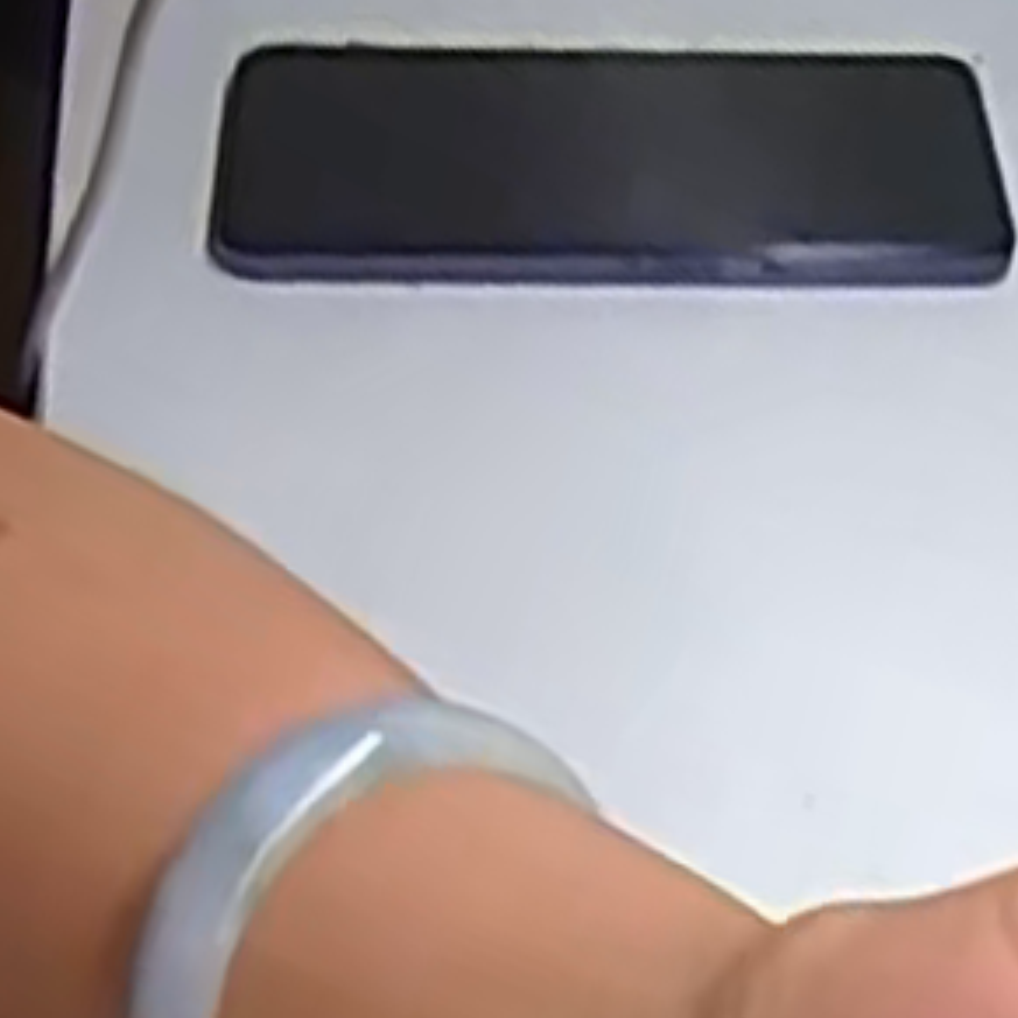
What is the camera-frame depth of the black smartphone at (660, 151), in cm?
51.8
